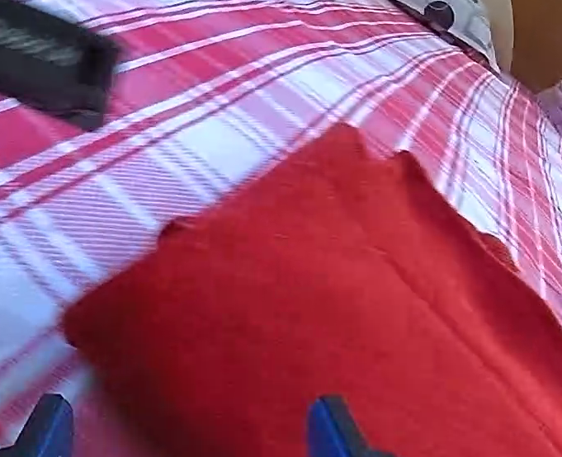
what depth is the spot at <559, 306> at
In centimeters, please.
Roughly 37.0 cm from the viewpoint.

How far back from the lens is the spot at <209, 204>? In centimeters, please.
I'd say 22.7 cm.

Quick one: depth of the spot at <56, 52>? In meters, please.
Approximately 0.109 m.

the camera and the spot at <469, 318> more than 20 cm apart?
Yes.

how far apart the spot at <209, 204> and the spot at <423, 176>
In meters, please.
Roughly 0.157 m.

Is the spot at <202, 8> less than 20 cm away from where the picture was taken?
No.

